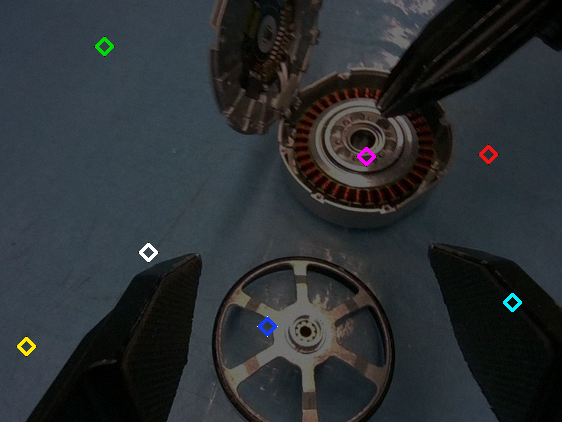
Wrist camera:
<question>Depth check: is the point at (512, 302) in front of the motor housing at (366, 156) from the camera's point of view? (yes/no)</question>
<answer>yes</answer>
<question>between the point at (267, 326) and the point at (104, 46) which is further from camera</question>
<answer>point at (104, 46)</answer>
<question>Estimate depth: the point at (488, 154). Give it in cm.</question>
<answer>20.9</answer>
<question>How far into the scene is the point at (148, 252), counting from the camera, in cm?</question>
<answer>19.8</answer>
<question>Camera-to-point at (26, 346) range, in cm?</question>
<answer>18.5</answer>
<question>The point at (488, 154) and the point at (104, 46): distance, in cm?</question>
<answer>27.6</answer>
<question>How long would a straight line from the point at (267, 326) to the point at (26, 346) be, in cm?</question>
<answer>13.0</answer>
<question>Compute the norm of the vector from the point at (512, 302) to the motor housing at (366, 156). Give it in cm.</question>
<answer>12.6</answer>
